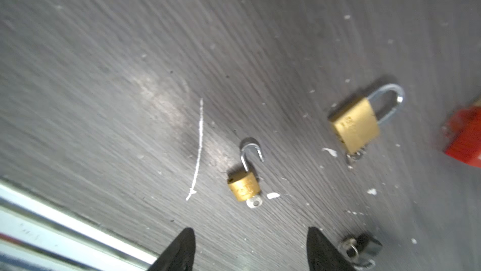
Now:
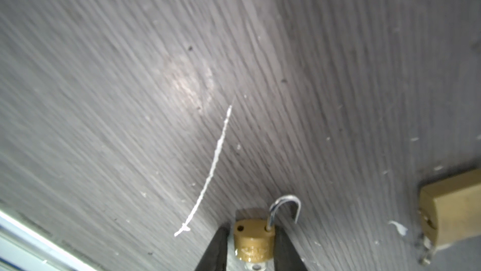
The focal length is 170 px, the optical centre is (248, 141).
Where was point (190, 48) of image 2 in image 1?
[171, 72]
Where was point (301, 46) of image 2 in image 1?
[230, 56]
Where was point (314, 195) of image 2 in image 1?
[268, 143]
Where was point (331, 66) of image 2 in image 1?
[250, 62]
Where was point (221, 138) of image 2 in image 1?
[201, 119]
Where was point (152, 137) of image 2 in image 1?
[159, 130]
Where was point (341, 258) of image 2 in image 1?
[303, 186]
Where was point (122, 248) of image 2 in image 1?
[151, 221]
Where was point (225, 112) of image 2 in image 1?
[199, 103]
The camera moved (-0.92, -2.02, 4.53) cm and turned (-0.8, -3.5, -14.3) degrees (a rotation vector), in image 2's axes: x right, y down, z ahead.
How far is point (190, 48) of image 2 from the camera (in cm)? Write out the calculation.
Same point in image 1: (171, 72)
Lens distortion: small, but non-square pixels can throw off triangulation
Depth by eye ≈ 5.4 cm
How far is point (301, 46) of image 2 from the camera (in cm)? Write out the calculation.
Same point in image 1: (230, 56)
Lens distortion: small, but non-square pixels can throw off triangulation
Depth by eye ≈ 5.4 cm
